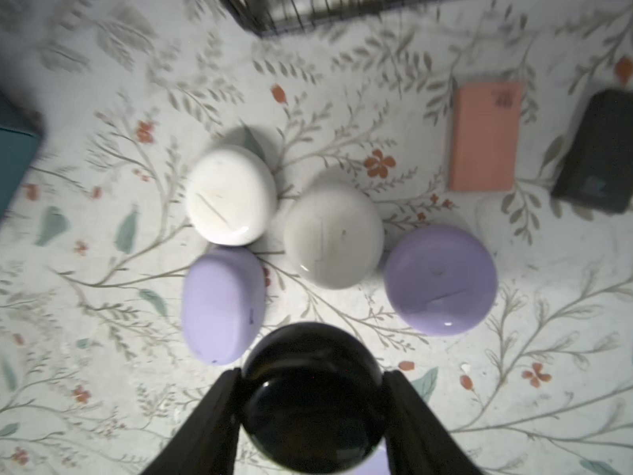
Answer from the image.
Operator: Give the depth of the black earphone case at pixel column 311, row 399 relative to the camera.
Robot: 3.1in
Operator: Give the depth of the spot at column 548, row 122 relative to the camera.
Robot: 4.8in
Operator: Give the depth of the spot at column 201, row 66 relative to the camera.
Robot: 5.8in
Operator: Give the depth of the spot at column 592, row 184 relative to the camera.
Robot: 4.4in
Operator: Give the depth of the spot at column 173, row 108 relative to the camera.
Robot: 6.0in
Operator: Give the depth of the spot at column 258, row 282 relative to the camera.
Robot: 5.6in
